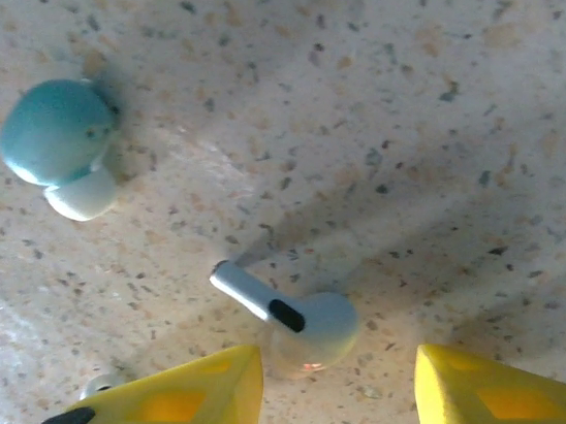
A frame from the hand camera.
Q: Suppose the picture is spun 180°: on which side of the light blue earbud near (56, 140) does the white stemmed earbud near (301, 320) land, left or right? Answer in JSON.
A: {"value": "left"}
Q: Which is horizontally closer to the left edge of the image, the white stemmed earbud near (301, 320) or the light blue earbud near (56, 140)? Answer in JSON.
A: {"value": "the light blue earbud"}
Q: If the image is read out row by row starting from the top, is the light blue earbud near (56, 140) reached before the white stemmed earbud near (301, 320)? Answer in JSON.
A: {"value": "yes"}
